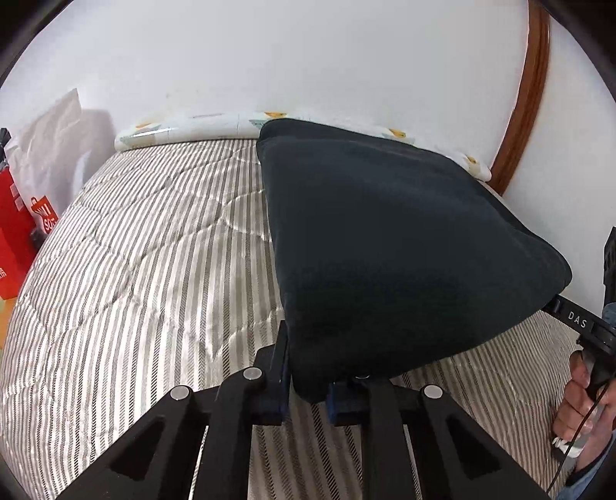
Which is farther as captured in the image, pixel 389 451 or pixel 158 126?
pixel 158 126

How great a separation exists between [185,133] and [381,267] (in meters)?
0.39

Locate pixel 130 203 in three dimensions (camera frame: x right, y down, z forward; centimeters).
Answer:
(-20.0, -7.2, 21.2)

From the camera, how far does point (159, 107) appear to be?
302 millimetres

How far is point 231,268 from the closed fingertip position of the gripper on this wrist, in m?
0.08

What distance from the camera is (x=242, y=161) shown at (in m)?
0.30

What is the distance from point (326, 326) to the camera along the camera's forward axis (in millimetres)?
89

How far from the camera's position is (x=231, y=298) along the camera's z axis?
0.16m

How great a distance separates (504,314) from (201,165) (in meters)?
0.36

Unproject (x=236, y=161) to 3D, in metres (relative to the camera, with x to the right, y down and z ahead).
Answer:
(-0.093, -0.144, 0.296)

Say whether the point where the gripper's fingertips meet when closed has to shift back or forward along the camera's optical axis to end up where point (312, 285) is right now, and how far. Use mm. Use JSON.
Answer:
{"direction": "back", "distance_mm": 32}

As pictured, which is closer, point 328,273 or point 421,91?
point 328,273

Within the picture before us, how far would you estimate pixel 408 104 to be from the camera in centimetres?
38.0

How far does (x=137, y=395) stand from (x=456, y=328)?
0.18 meters

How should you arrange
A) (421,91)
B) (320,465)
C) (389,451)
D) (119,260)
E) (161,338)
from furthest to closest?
(421,91)
(119,260)
(161,338)
(320,465)
(389,451)

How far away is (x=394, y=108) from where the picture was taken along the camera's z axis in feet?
1.26

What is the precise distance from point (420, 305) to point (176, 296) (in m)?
0.15

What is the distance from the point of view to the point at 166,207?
0.21 m

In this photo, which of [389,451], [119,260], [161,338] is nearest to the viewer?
[389,451]

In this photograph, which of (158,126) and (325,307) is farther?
(158,126)

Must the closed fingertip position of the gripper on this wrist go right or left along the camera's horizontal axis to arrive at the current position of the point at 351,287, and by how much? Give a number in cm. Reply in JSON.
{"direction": "right", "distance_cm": 2.0}

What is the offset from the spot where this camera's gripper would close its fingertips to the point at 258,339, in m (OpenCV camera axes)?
(-0.028, 0.011, 0.010)

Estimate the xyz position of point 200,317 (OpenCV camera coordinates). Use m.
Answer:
(-0.068, 0.034, 0.143)

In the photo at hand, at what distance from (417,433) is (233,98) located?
0.48 m

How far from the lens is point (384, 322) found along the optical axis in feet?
0.29

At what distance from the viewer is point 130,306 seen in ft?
0.45

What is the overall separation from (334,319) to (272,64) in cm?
43.2
